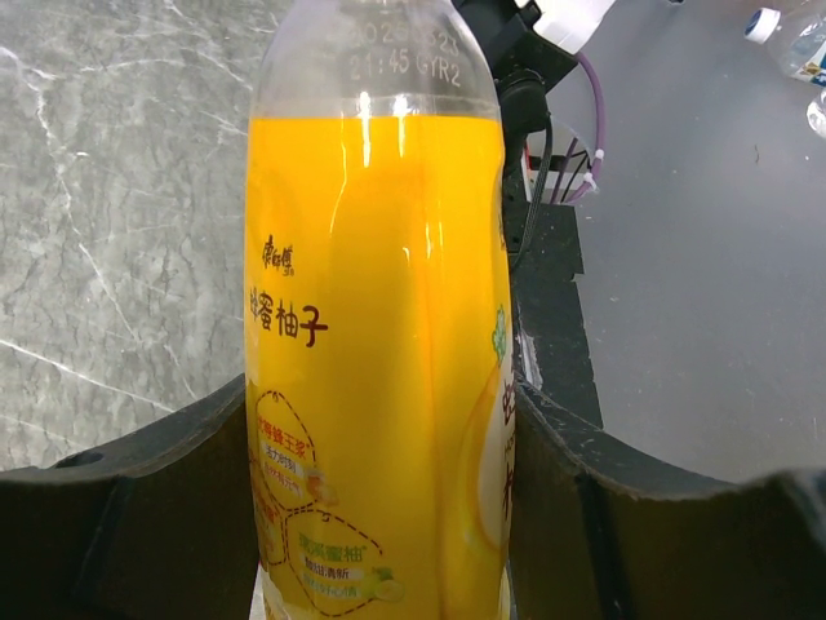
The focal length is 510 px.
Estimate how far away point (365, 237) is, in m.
0.073
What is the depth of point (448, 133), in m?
0.073
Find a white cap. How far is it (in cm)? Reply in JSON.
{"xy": [764, 22], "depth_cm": 52.3}
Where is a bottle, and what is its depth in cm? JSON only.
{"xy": [382, 407], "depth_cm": 7.9}
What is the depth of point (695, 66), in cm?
53.0
